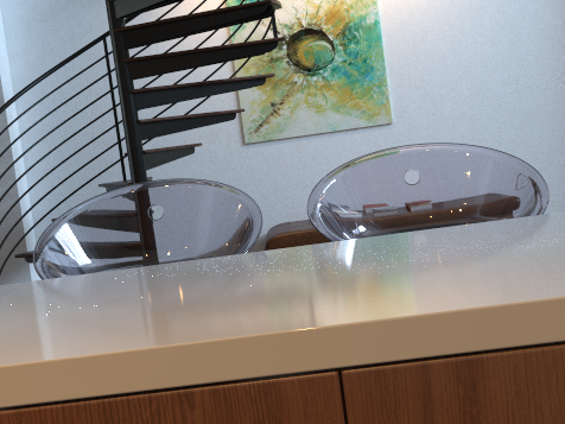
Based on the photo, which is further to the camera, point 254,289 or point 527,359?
point 254,289

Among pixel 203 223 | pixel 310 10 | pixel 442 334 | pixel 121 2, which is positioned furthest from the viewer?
pixel 310 10

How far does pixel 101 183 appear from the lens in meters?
7.88

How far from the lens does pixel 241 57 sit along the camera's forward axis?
6528 millimetres

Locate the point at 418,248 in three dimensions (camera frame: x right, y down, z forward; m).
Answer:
(0.23, 0.06, 1.82)

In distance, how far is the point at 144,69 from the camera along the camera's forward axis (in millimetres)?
6344

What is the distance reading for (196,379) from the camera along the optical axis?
1215 millimetres

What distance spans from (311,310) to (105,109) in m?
6.72

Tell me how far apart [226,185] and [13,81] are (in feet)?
18.7

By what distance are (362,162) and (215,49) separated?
12.8ft

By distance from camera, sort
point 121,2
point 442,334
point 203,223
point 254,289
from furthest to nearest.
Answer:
point 121,2, point 203,223, point 254,289, point 442,334

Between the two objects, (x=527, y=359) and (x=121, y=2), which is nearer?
(x=527, y=359)

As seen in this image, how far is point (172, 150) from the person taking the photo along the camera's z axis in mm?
6853

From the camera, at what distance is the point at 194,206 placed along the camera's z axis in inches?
101

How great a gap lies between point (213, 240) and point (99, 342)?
1237 millimetres

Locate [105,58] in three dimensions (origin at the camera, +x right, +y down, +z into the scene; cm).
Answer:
(-133, -115, 781)

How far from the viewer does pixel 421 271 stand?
1546 mm

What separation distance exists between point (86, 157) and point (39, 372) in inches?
267

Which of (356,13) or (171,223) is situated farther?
(356,13)

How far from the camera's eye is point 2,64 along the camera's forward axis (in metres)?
7.64

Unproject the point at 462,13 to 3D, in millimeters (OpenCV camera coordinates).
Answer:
(1294, -1435, 7787)

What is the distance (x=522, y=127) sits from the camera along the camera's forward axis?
7.85 metres

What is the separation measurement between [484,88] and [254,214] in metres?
5.71
